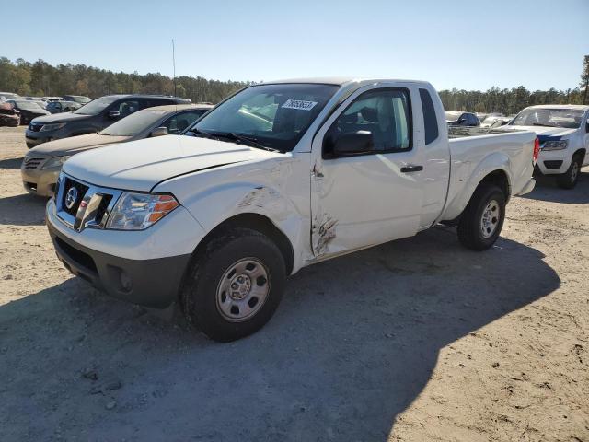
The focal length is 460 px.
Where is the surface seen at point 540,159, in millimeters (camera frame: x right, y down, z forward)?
(5389, -1340, 10117)

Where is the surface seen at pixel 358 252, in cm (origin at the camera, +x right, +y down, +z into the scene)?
(73, 36, 531)

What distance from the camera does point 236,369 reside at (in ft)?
9.82

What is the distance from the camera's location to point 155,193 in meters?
2.82

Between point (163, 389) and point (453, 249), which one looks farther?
point (453, 249)

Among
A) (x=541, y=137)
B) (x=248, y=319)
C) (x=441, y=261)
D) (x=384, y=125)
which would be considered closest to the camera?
(x=248, y=319)

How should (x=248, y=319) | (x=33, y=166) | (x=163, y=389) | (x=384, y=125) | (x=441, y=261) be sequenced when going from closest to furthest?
(x=163, y=389)
(x=248, y=319)
(x=384, y=125)
(x=441, y=261)
(x=33, y=166)

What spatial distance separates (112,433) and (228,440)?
0.61 meters

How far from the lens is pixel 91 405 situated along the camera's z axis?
2.61 metres

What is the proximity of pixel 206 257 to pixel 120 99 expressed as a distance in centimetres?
808

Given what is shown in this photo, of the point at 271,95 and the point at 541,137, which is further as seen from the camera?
the point at 541,137

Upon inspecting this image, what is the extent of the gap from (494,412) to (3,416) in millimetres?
2746

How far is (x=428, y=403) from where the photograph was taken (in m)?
2.75

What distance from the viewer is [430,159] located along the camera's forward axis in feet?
14.4

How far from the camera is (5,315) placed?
355 centimetres

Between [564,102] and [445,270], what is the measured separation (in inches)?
2102

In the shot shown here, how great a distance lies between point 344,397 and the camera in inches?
109

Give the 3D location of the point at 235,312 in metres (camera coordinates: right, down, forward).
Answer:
(-0.42, 0.65, 3.26)

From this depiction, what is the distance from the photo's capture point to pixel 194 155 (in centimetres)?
329

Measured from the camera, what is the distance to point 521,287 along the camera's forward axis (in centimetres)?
456

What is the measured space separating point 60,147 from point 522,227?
7.12 meters

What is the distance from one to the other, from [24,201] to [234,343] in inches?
225

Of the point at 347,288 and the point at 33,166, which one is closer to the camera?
the point at 347,288
